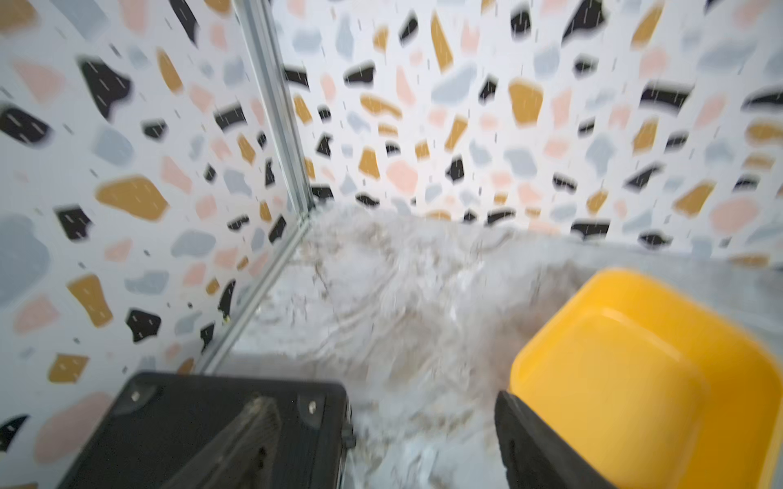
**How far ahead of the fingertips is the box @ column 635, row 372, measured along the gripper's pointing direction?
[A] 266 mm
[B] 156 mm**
[B]

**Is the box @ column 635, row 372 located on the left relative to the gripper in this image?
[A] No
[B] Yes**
[A]

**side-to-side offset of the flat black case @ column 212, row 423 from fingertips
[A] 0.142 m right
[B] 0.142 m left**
[B]

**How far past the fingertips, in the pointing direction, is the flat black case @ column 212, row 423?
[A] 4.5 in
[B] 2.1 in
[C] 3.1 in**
[C]

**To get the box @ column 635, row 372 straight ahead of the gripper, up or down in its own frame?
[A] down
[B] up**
[A]

